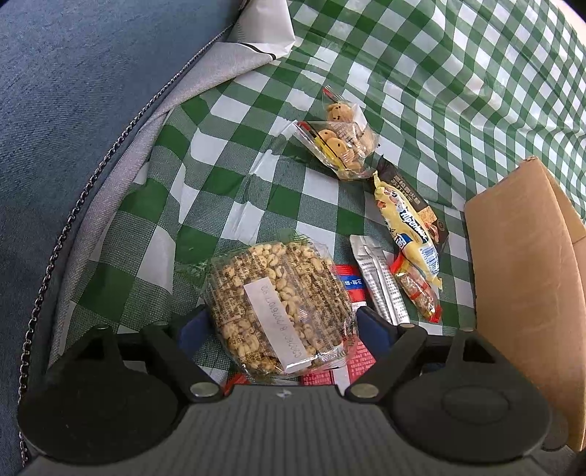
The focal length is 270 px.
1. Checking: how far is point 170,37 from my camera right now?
From the lens, point 170,37 is about 0.152 meters away.
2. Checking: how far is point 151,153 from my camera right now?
From the lens, point 151,153 is about 0.180 meters away.
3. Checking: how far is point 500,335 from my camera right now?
From the lens, point 500,335 is about 0.199 meters away.
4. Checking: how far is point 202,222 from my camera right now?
From the lens, point 202,222 is about 0.185 meters away.
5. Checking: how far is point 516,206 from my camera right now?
From the lens, point 516,206 is about 0.217 meters away.
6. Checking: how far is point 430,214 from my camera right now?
From the lens, point 430,214 is about 0.256 meters away.
